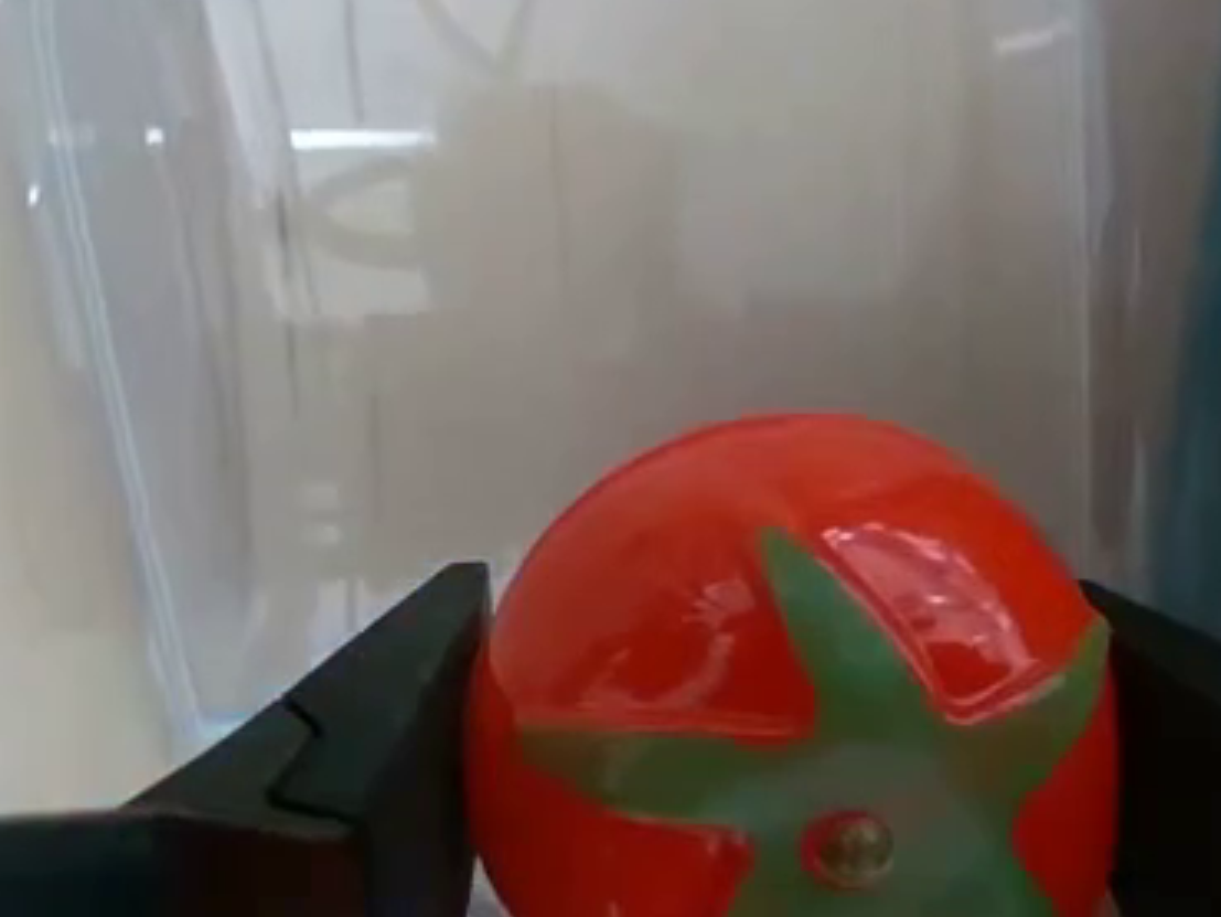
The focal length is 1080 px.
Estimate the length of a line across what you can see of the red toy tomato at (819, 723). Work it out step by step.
Physical size ~ 4.9 cm
Edge pixels: (468, 723), (1110, 723)
Apparent size = 1110 - 468 = 642 px
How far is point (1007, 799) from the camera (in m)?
0.076
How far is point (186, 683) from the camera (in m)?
0.139
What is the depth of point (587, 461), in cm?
13.8
